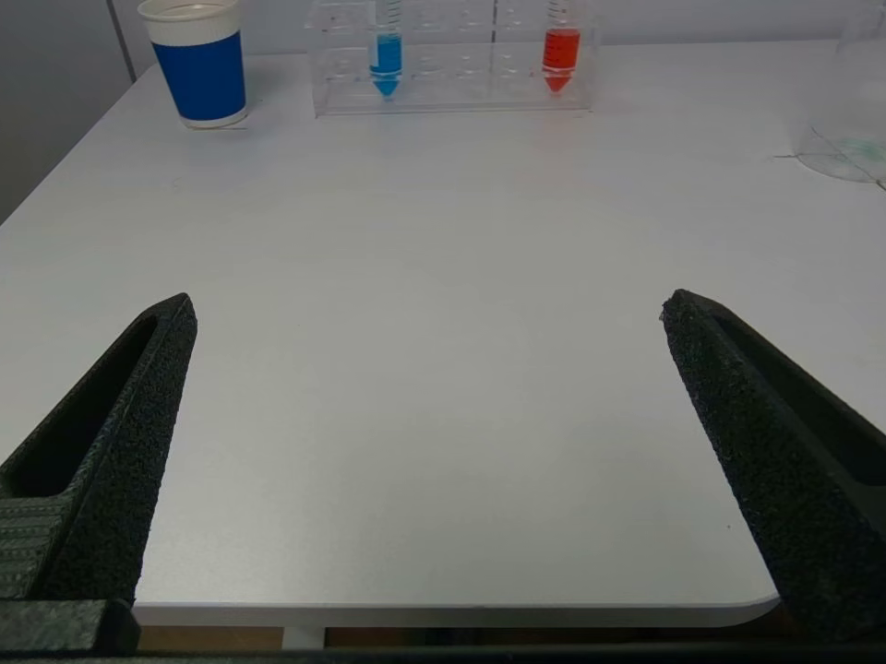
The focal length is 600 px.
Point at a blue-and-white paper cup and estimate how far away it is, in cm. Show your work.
Location: (193, 29)
Edge pixels: (161, 65), (242, 58)
Span in pixels = √((242 − 161)² + (65 − 58)²) = 81 px
Real span ≈ 6.4 cm
Distance = focal length × real span / span in pixels = 600 × 6.4 / 81 = 47.4 cm
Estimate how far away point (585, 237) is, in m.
0.36
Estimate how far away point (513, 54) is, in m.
0.53
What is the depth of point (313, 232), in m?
0.38
